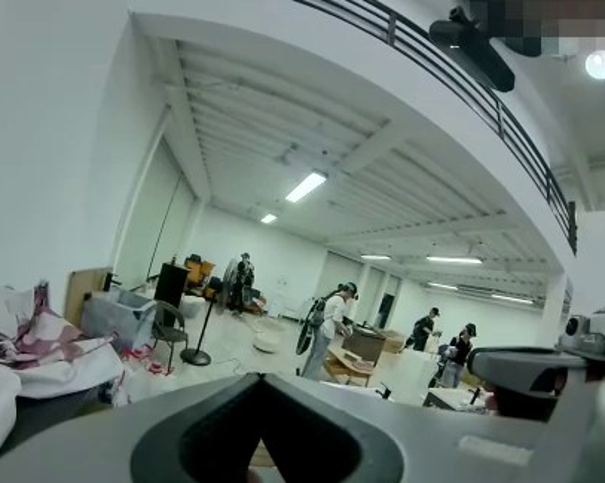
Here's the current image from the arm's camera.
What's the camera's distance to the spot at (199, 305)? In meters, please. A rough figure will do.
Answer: 3.95
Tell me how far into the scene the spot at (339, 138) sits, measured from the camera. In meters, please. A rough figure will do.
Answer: 2.27
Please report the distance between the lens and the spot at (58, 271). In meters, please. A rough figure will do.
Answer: 0.90
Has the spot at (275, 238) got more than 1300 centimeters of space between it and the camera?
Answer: No
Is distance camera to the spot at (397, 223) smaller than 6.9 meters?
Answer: Yes
